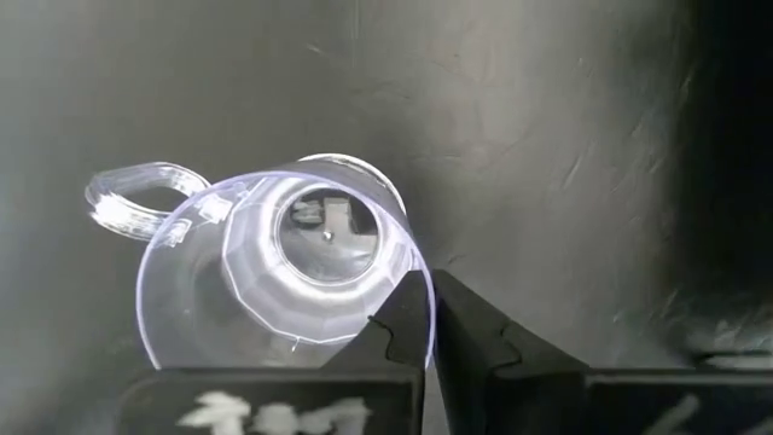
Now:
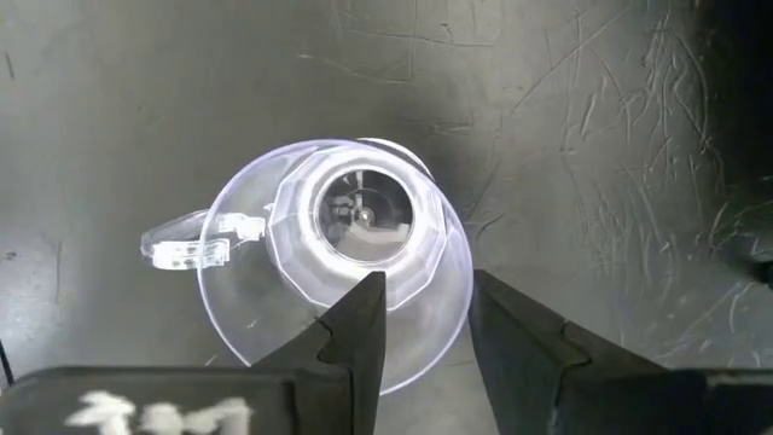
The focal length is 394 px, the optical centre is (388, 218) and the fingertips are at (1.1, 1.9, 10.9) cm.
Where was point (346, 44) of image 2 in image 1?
[357, 48]
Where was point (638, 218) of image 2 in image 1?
[602, 282]
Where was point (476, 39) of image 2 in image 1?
[486, 76]
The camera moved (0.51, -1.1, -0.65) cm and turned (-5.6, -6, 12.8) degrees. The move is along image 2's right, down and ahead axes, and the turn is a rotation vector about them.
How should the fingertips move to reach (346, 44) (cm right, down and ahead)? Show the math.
In image 1: (357, 48)
Lens distortion: small
Corrected for the turn = (357, 48) rotated by (5.6, 6, -12.8) degrees = (355, 9)
Shift in y = 9 − 44 = -35 px
Pixels from centre = 9 − 218 = -209 px
Depth = (focal length × move down − pixels from centre × move ahead) / shift = (394 × (-1.1) − (-209) × (-0.65)) / (-35) = (-433.4 − 135.85) / (-35) = -569.25 / (-35) = 16.3 cm
Right of the camera = (x − centre x) × depth / focal length = (346 − 388) × 16.3 / 394 = -1.7 cm
Down from the camera = (y − centre y) × depth / focal length = (44 − 218) × 16.3 / 394 = -7.2 cm
Offset = (right, down, depth) − fingertips = (-1.7, -7.2, 16.3) − (1.1, 1.9, 10.9) = (-2.8, -9.1, 5.4) cm
Is that point where the fingertips would close? no
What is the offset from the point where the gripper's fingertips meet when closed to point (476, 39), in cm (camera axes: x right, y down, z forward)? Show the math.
In image 1: (486, 76)
Lens distortion: small
Corrected for the turn = (486, 76) rotated by (5.6, 6, -12.8) degrees = (495, 1)
Shift in y = 1 − 39 = -38 px
Pixels from centre = 1 − 218 = -217 px
Depth = (focal length × move down − pixels from centre × move ahead) / shift = (394 × (-1.1) − (-217) × (-0.65)) / (-38) = (-433.4 − 141.05) / (-38) = -574.45 / (-38) = 15.1 cm
Right of the camera = (x − centre x) × depth / focal length = (476 − 388) × 15.1 / 394 = 3.4 cm
Down from the camera = (y − centre y) × depth / focal length = (39 − 218) × 15.1 / 394 = -6.9 cm
Offset = (right, down, depth) − fingertips = (3.4, -6.9, 15.1) − (1.1, 1.9, 10.9) = (2.3, -8.8, 4.2) cm
Is that point where the fingertips would close? no
